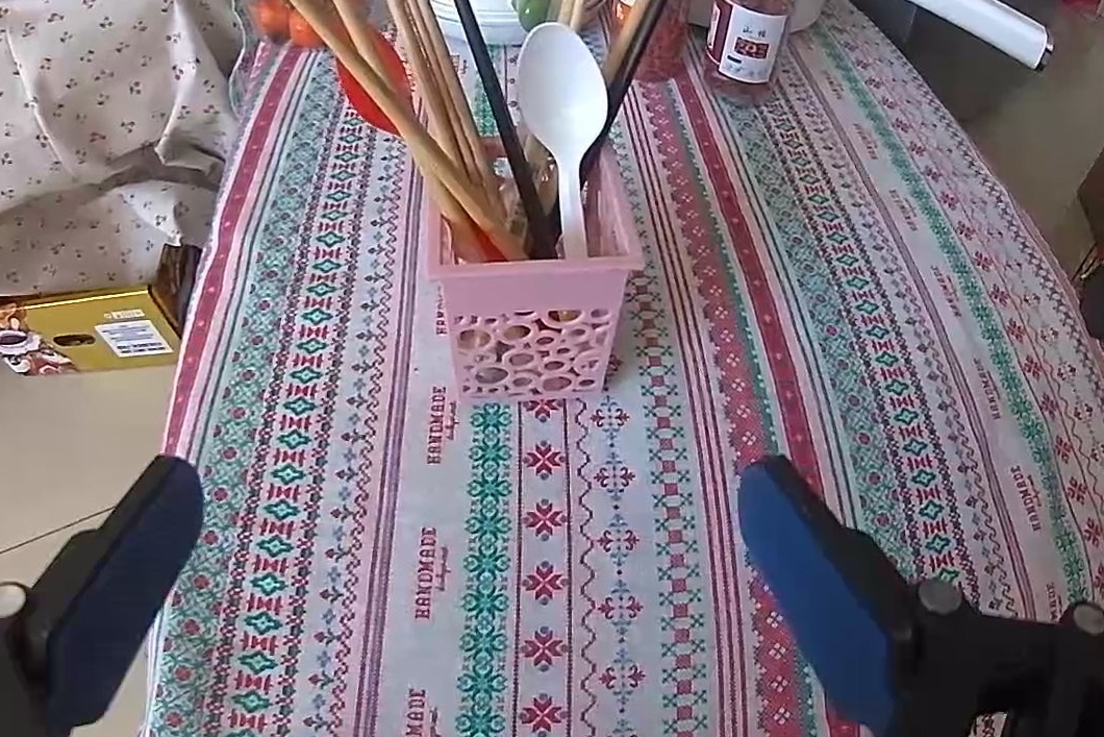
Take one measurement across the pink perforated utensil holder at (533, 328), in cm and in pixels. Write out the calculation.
Actual size ~ 7.6 cm
Edges: (444, 314), (641, 258)
Size in pixels = sqrt((641 - 444)**2 + (314 - 258)**2) = 205 px
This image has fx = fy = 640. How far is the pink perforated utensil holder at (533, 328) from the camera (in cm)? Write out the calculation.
Distance = focal length * actual size / size in pixels = 640 * 7.6 / 205 = 23.7 cm
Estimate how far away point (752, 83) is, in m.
0.415
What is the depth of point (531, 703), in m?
0.209
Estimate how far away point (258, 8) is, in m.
0.484
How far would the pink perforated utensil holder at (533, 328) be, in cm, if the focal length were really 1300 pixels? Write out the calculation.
Distance = focal length * actual size / size in pixels = 1300 * 7.6 / 205 = 48.2 cm
